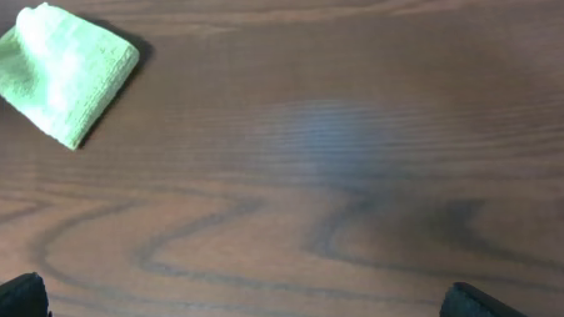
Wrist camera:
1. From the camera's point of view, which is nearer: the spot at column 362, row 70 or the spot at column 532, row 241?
spot at column 532, row 241
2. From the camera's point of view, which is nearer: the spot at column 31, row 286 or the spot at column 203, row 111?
spot at column 31, row 286
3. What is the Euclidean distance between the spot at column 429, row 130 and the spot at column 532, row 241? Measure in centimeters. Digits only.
10.3
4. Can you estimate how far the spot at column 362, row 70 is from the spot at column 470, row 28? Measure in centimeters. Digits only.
10.0
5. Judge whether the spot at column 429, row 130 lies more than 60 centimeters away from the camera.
no
